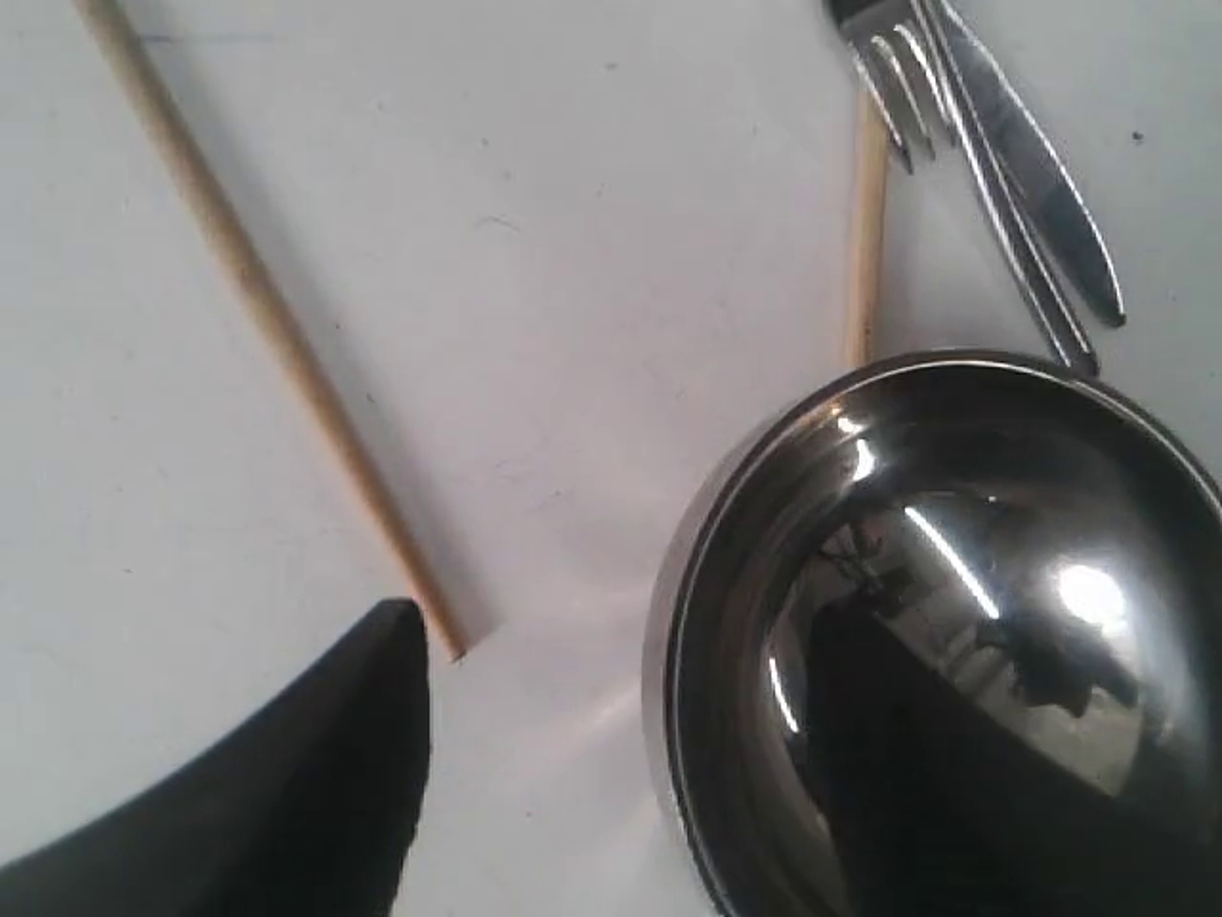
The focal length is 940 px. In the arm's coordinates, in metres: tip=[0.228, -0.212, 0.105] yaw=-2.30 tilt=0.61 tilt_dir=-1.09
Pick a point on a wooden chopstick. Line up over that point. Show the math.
Wooden chopstick: pixel (218, 220)
Spot straight below the gripper: (518, 646)
Gap right in the picture ≈ -0.068 m
Gap up in the picture ≈ 0.091 m
Picture right, in the arm's axes = (cos(yaw), sin(yaw)) = (cos(-2.30), sin(-2.30)) = (-0.666, -0.746)
Picture up, in the arm's axes = (-sin(yaw), cos(yaw)) = (0.746, -0.666)
Move = gap right * picture right + gap up * picture up = -0.068 * (-0.666, -0.746) + 0.091 * (0.746, -0.666) = (0.113, -0.010) m
Target = tip + move = (0.228, -0.212) + (0.113, -0.010) = (0.341, -0.222) m
Distance to move = sqrt(0.113^2 + (-0.010)^2) = 0.113 m
Lined up to begin with (within 0.02 m)? 0.113 >= 0.02, so no
